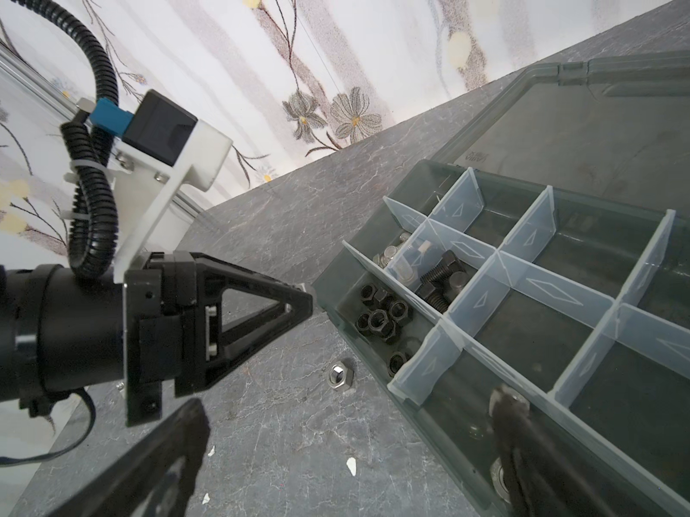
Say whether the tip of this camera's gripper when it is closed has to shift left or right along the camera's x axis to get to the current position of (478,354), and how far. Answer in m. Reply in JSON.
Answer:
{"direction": "right", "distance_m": 0.097}

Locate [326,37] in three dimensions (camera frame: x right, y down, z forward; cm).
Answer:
(-3.0, -33.9, 46.7)

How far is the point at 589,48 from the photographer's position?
35.6cm

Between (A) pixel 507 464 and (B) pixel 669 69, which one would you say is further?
(B) pixel 669 69

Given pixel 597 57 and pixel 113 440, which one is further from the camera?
pixel 113 440

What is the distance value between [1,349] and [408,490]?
0.797 feet

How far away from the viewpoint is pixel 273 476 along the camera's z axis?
285mm

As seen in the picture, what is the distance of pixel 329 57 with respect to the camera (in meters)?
0.489

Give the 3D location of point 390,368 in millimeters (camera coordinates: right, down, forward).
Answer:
(40, 89, 258)

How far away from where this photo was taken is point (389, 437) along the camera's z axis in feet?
0.800

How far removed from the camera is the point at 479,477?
0.635ft

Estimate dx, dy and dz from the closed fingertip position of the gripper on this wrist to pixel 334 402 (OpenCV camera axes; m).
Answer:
(-0.010, 0.083, 0.194)

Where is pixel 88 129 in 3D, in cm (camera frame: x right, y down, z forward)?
(-12.9, -6.1, 14.6)

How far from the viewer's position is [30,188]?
63.3 cm

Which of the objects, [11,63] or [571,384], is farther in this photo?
[11,63]

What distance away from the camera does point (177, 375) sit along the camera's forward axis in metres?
0.142

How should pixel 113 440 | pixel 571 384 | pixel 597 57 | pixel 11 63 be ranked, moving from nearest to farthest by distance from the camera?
pixel 571 384 < pixel 597 57 < pixel 113 440 < pixel 11 63

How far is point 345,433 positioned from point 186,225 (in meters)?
0.819

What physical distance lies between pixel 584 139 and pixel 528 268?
0.607 feet

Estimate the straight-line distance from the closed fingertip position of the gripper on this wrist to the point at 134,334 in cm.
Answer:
9.7

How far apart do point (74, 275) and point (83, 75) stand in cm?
74.1

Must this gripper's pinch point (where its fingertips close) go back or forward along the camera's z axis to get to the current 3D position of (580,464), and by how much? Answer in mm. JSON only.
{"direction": "back", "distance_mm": 23}

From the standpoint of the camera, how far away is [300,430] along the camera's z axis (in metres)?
0.294

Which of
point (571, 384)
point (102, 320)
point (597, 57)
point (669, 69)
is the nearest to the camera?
point (102, 320)

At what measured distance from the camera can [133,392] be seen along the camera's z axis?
128mm

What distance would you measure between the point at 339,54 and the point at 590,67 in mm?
350

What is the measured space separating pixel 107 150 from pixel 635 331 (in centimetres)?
30.5
